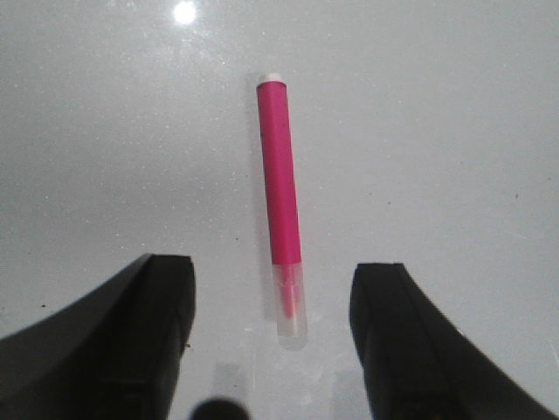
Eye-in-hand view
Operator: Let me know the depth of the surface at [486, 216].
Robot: Its depth is about 238 mm.
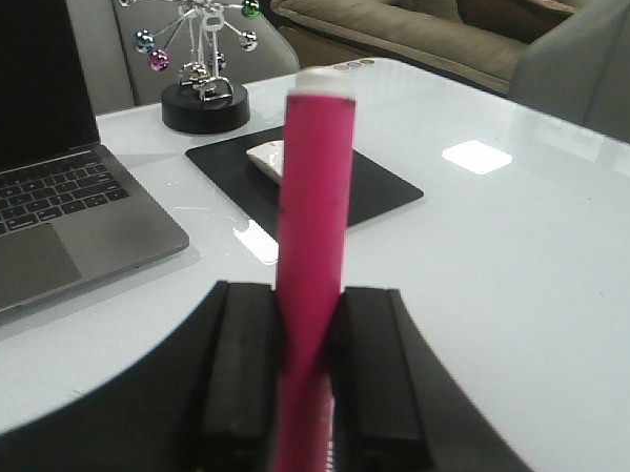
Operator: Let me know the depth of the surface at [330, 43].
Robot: Its depth is about 1467 mm.
